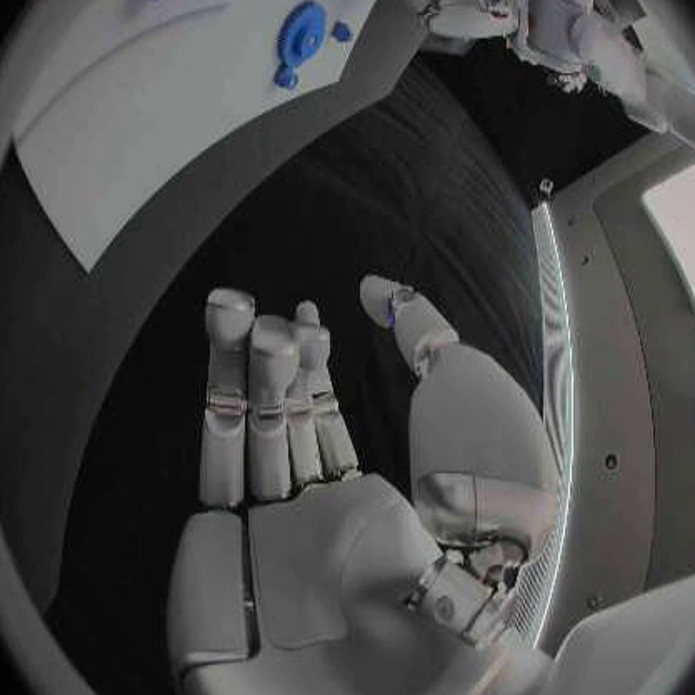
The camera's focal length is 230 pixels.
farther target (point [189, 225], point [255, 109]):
Point [189, 225]
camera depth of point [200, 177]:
18.3 cm
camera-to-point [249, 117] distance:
18.1 cm
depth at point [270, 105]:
19.6 cm
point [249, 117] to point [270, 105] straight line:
3.5 cm
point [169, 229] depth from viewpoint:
18.3 cm
